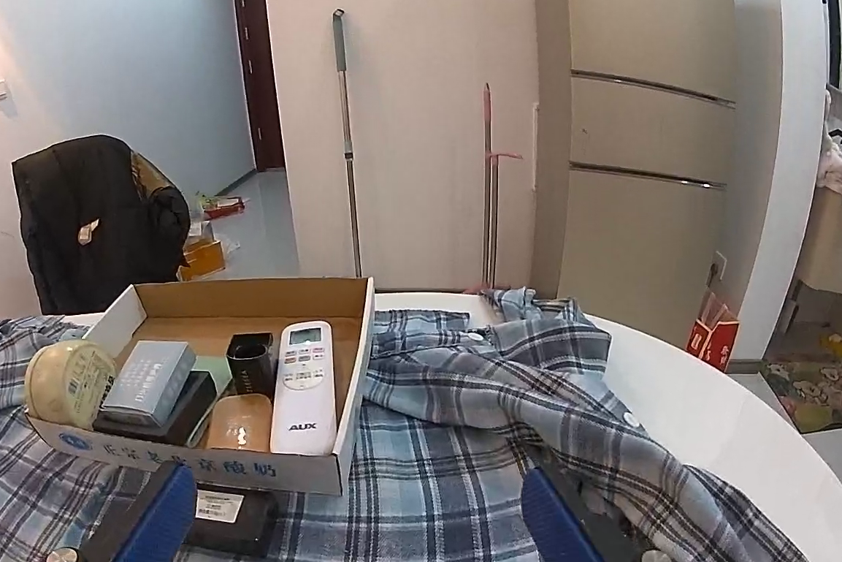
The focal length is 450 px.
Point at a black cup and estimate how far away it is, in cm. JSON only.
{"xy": [250, 359], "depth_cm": 29.9}
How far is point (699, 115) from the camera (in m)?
0.82
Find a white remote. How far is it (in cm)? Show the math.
Position in the image: (304, 385)
Endpoints: (275, 385), (335, 390)
Size in the image = √((335 - 275)² + (390 - 385)²) = 60 px
Real size ≈ 4.2 cm
Depth = focal length · real size / size in the image = 450 · 4.2 / 60 = 31.5 cm
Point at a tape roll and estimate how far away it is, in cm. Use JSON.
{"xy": [69, 381], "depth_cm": 26.4}
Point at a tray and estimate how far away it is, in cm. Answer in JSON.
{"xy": [212, 470], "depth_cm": 25.4}
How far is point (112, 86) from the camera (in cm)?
210.2
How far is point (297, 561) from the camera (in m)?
0.22
